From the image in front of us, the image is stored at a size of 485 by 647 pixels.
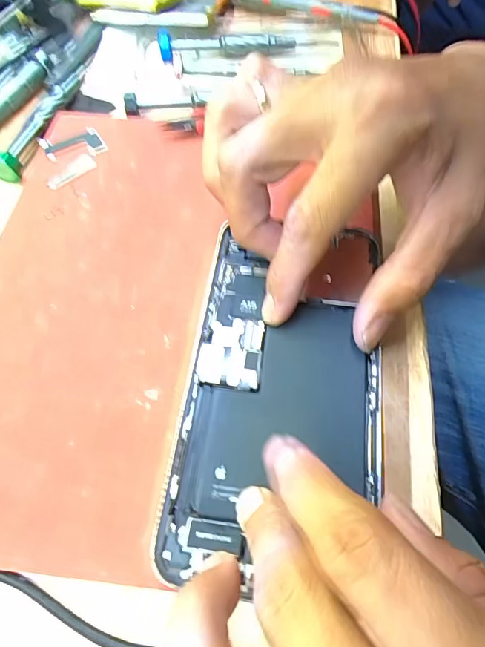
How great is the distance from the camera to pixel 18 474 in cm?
16.1

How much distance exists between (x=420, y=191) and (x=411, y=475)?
0.111 meters

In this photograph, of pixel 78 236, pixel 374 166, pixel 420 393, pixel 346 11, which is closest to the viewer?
pixel 374 166

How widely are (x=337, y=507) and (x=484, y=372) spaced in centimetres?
28.2

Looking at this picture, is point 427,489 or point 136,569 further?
point 427,489

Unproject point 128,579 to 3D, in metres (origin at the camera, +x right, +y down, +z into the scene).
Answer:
(-0.039, 0.087, 0.144)

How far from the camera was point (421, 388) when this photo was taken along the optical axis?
18.5 centimetres

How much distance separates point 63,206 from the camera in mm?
230

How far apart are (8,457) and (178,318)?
0.286 feet

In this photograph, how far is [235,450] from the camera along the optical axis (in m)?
0.158

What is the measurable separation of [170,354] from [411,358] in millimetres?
109

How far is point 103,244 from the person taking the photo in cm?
21.7

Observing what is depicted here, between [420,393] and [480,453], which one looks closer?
[420,393]

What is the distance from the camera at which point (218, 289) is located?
7.59 inches

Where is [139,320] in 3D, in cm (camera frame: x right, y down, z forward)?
(-4.7, -0.2, 19.3)

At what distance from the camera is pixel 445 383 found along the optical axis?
0.339 m

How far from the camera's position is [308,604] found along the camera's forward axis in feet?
0.299

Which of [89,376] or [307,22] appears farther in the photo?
[307,22]

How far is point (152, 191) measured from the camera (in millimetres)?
234

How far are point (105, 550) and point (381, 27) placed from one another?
38.4 cm

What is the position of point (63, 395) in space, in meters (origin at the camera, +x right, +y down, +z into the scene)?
(-0.075, 0.030, 0.176)

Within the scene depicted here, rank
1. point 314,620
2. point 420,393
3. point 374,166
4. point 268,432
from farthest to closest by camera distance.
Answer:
point 420,393 → point 268,432 → point 374,166 → point 314,620

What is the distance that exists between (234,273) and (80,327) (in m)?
0.075
